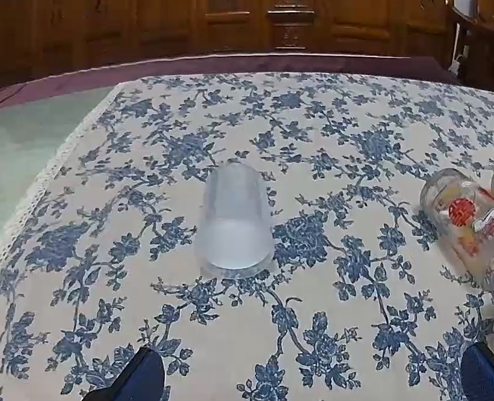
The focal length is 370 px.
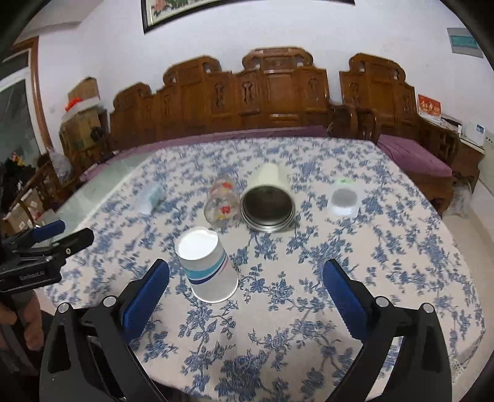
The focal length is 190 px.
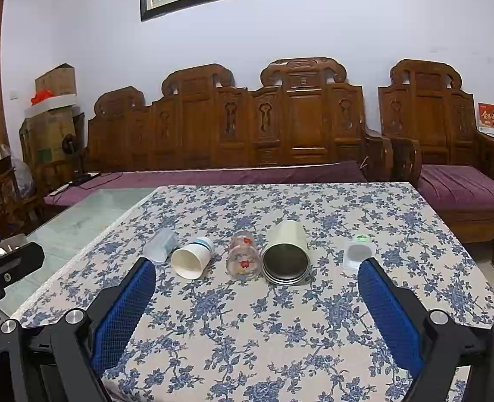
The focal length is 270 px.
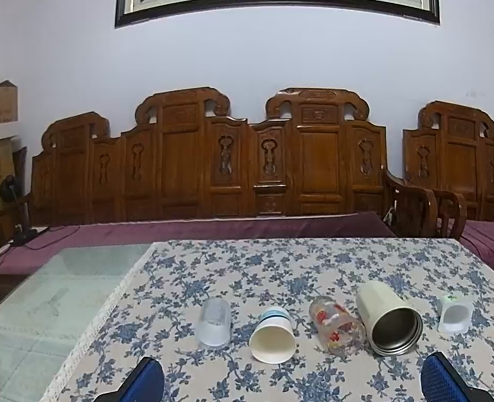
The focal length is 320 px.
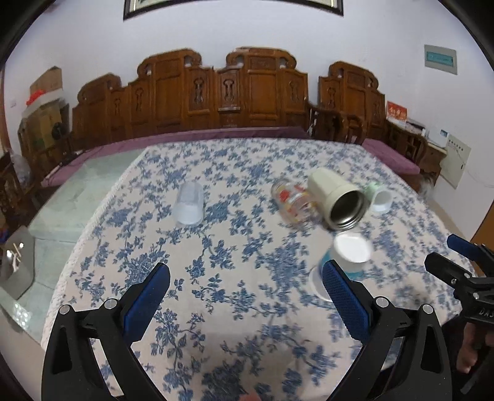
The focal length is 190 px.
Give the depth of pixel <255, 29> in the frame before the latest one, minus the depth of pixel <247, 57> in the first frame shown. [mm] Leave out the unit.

378

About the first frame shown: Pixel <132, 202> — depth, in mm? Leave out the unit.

369

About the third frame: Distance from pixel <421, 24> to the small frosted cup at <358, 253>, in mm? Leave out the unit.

1626

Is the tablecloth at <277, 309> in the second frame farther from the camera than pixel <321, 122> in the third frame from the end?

no

